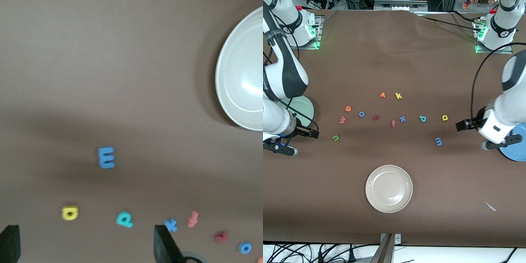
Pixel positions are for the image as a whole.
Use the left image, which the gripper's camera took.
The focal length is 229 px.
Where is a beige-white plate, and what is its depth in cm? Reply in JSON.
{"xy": [259, 73], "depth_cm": 38.9}
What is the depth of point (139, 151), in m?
0.402
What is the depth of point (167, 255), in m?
0.117
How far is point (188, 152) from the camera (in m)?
0.417
